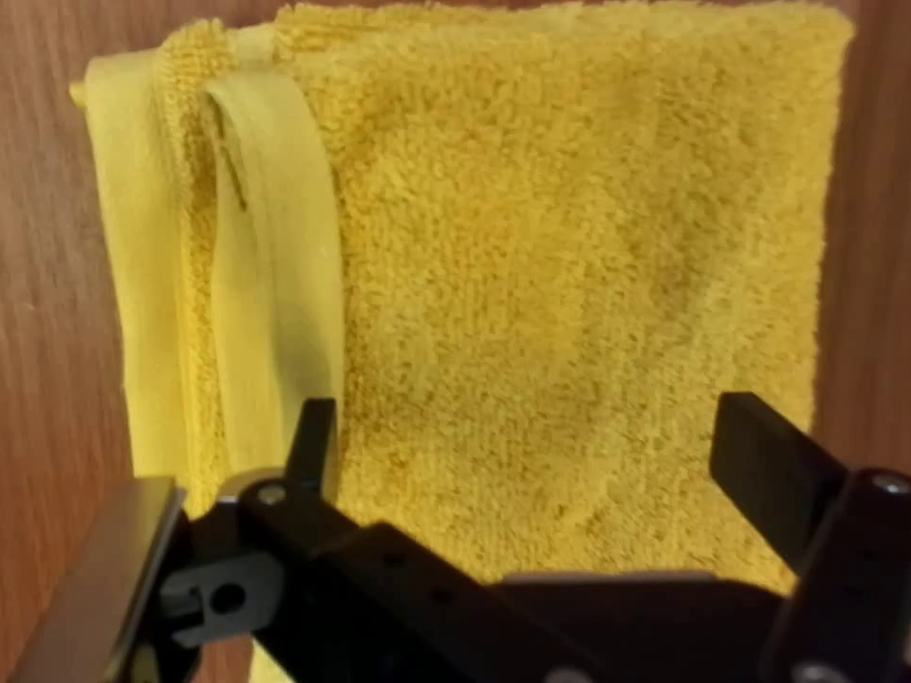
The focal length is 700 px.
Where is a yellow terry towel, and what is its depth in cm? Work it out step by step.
Position in the image: (460, 212)
Endpoints: (115, 279), (816, 295)
Apparent span = √((816 − 115)² + (295 − 279)²) = 701 px
Real span ≈ 18.5 cm
Depth = focal length × real span ÷ apparent span = 700 × 18.5 ÷ 701 = 18.5 cm
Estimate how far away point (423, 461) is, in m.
0.192
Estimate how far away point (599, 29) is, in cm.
16.7
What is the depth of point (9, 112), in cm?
17.2
